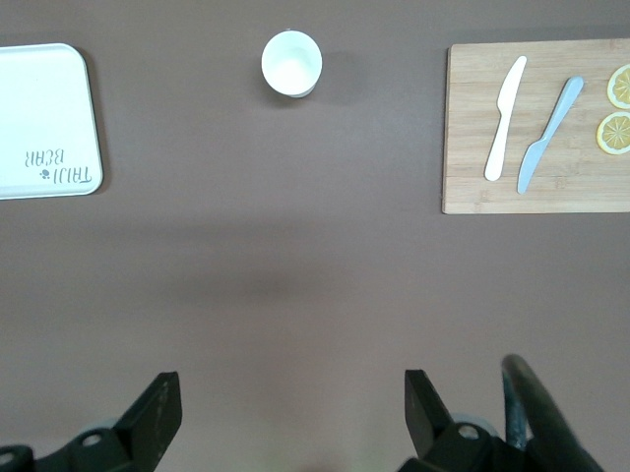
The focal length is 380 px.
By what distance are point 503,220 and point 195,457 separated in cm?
66.0

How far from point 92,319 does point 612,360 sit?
33.76 inches

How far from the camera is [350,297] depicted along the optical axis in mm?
610

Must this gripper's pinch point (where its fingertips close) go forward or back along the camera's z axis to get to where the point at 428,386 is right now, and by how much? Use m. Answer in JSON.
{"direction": "back", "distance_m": 0.032}

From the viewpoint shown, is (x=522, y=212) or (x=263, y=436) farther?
(x=263, y=436)

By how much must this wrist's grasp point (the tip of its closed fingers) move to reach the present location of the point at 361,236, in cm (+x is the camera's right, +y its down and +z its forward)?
(8.0, -6.1, 42.9)

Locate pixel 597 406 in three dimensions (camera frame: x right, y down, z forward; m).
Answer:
(0.462, 0.280, 0.624)

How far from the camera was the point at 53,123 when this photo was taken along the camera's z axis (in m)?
0.58

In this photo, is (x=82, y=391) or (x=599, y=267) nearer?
(x=599, y=267)

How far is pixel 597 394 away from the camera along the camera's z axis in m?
0.62

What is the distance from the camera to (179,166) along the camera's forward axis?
0.58 m

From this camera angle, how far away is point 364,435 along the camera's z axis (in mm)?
651

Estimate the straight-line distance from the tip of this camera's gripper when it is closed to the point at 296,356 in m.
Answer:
0.49

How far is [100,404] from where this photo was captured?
0.66 metres

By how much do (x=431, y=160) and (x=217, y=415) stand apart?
1.815ft

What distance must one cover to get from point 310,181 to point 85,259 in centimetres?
39.0

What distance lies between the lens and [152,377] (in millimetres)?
649

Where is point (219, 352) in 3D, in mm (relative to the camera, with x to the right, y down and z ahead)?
(-164, 192, 636)

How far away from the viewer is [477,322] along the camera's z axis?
1.993ft

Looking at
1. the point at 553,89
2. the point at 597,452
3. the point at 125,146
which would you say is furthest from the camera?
the point at 597,452

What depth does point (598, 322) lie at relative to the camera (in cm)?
59.9

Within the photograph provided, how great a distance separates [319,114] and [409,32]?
0.17 m

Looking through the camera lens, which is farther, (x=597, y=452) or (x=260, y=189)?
(x=597, y=452)

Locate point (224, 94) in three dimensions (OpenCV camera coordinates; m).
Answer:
(-0.137, -0.213, 0.565)

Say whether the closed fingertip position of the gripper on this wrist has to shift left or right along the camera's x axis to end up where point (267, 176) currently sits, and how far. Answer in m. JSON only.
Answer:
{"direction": "left", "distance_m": 0.066}

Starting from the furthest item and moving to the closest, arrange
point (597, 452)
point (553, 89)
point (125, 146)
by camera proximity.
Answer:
1. point (597, 452)
2. point (125, 146)
3. point (553, 89)

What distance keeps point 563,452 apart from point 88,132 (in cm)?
67.3
